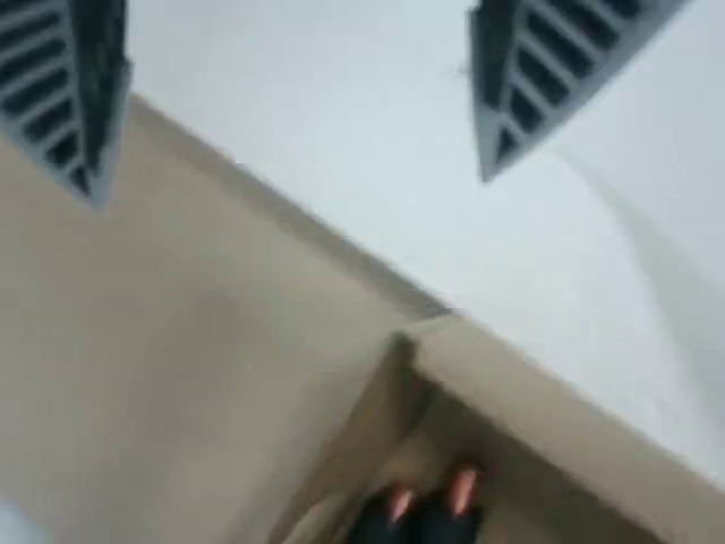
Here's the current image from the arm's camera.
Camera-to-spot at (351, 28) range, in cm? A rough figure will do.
30 cm
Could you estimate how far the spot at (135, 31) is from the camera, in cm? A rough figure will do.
29 cm
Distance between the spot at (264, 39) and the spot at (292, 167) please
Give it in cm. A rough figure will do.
8 cm
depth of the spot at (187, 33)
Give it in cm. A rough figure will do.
29 cm
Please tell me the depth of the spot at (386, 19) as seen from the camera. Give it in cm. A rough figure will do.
31 cm
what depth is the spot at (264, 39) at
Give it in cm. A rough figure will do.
30 cm
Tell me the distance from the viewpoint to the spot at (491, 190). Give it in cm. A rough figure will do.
29 cm
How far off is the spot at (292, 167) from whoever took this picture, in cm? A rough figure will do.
28 cm
